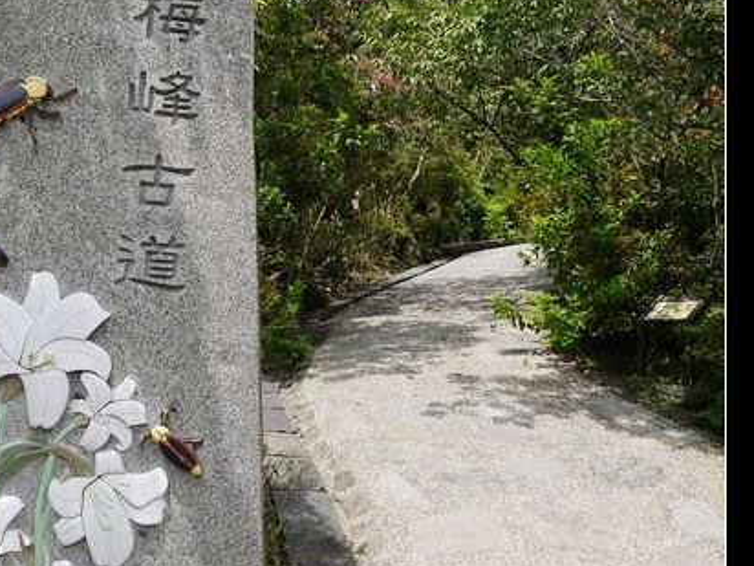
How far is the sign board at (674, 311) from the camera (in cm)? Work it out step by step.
Edges: (644, 320), (704, 301)
Real size ≈ 39.6 cm
Size in the image = √((704 − 644)² + (320 − 301)²) = 63 px
Focal length ≈ 870 px
Depth = focal length × real size ÷ size in the image = 870 × 39.6 ÷ 63 = 546.9 cm
